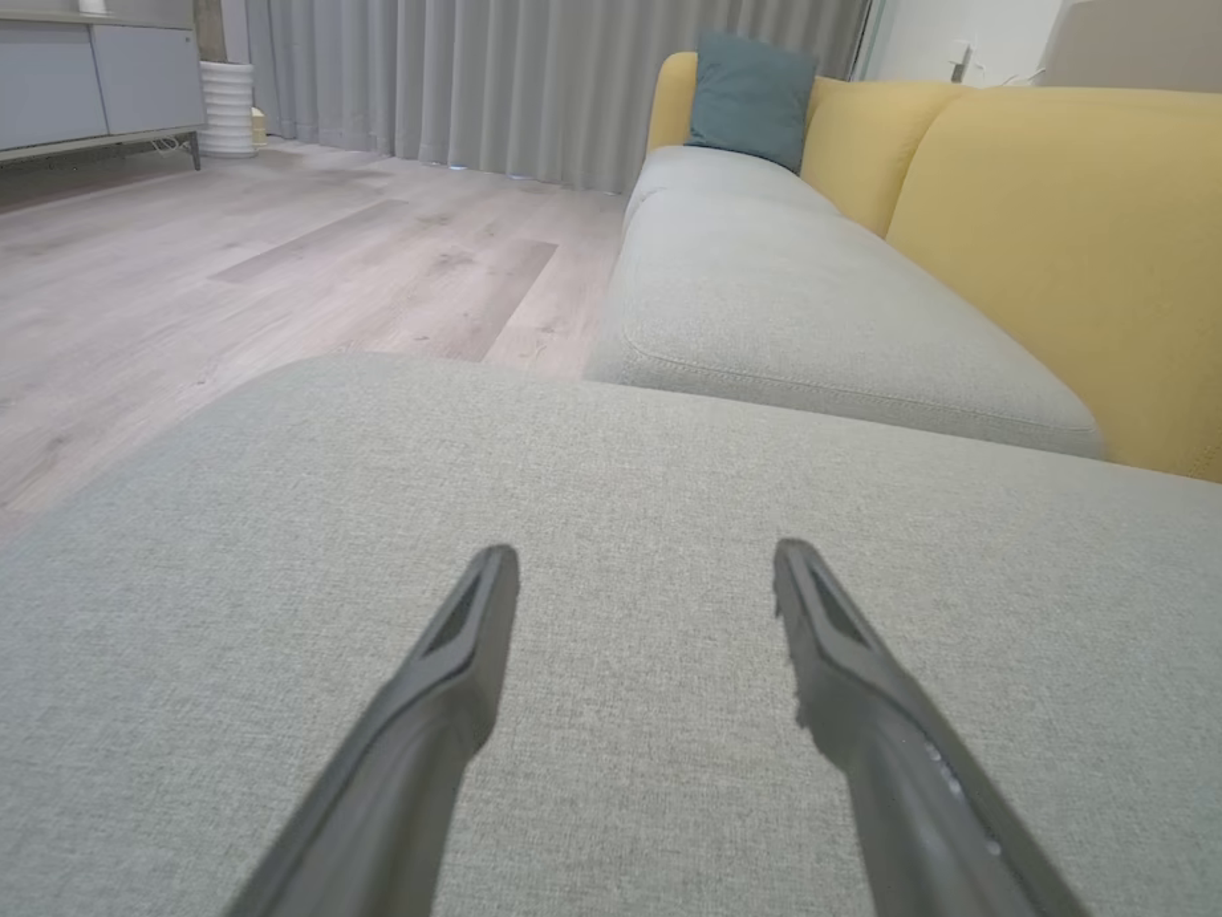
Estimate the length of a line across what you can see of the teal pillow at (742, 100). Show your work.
Physical size ≈ 43.5 cm
Edges: (696, 92), (806, 111)
Apparent size = sqrt((806 - 696)^2 + (111 - 92)^2) = 112 px
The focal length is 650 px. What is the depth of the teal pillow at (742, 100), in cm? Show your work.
Depth = focal length * physical size / apparent size = 650 * 43.5 / 112 = 252.5 cm
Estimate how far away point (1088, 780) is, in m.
0.230
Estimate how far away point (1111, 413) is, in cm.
74.0
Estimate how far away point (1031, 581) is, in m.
0.318
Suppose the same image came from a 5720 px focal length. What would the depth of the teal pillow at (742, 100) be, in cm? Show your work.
Depth = focal length * physical size / apparent size = 5720 * 43.5 / 112 = 2221.6 cm
